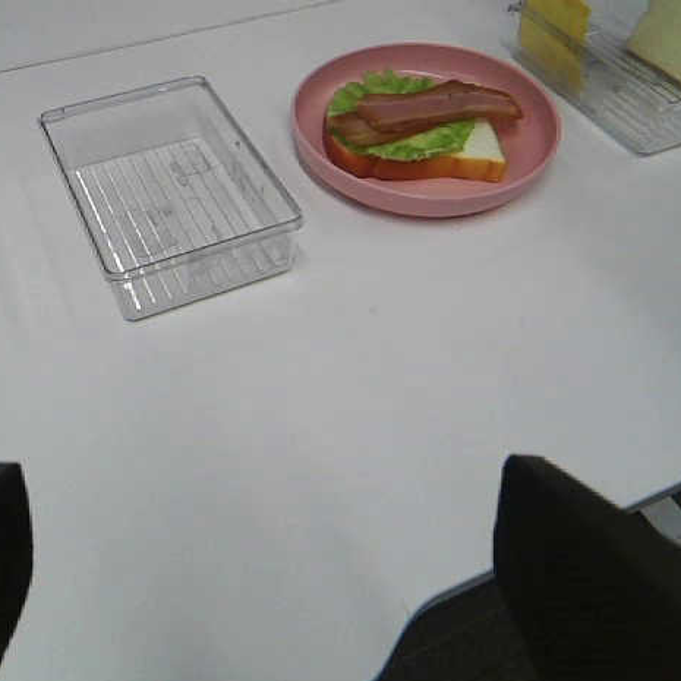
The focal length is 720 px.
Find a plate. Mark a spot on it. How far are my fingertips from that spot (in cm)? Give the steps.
Where the fingertips would meet: at (260, 509), depth ≈ 12.1 cm
Plate: at (529, 142), depth ≈ 57.2 cm
Forward = object depth - fingertip depth = 57.2 - 12.1 = 45.1 cm
Right of the fingertips ≈ 21.1 cm
Down from the fingertips ≈ -17.1 cm
Distance = sqrt(forward^2 + right^2 + down^2) = sqrt(45.1^2 + 21.1^2 + (-17.1)^2) = 52.6 cm
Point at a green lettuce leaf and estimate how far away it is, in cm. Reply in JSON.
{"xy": [441, 139], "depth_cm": 55.5}
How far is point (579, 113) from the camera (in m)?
0.625
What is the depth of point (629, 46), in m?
0.679
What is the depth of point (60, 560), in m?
0.367
